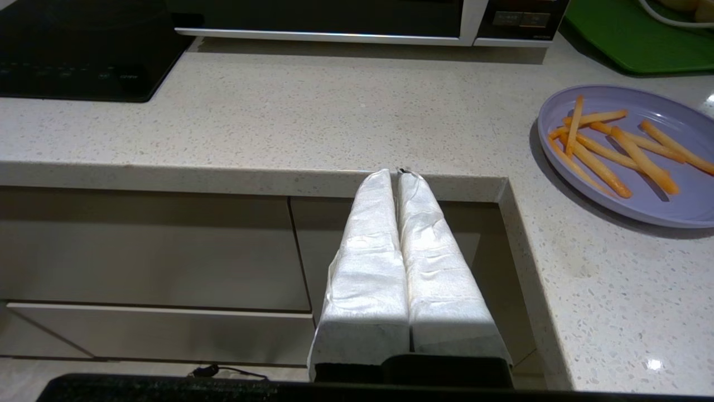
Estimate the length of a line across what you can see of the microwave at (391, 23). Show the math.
True size ~ 48.1 cm
Opposite edges: (174, 23), (559, 23)
Size in the image = 559 - 174 = 385 px
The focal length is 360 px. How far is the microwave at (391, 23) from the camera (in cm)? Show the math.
Distance = focal length * true size / size in the image = 360 * 48.1 / 385 = 45.0 cm
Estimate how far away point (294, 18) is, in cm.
44.7
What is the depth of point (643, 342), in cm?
25.0
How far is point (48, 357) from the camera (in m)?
0.933
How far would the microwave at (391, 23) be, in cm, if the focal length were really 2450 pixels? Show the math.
Distance = focal length * true size / size in the image = 2450 * 48.1 / 385 = 306.1 cm
